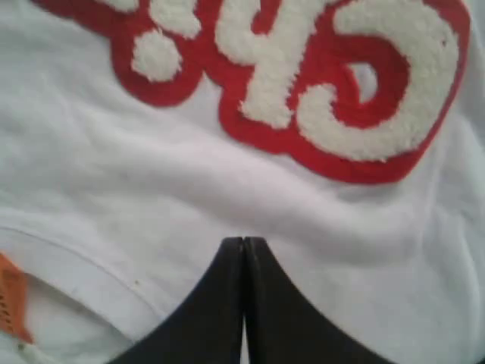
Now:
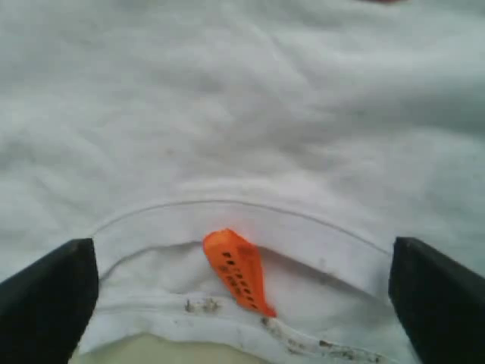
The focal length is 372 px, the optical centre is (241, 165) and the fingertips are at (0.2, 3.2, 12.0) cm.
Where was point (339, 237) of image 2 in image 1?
[97, 273]
